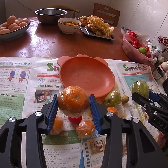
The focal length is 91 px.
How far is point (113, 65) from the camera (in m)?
0.32
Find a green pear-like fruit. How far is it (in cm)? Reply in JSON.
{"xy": [112, 99], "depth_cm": 19.4}
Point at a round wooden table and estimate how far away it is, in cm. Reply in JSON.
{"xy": [47, 43], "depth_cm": 33.3}
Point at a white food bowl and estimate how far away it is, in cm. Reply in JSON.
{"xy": [70, 25], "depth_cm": 34.7}
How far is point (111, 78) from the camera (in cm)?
25.4
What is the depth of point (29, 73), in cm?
23.3
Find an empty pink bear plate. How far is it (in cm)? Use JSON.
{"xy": [87, 77], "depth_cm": 26.1}
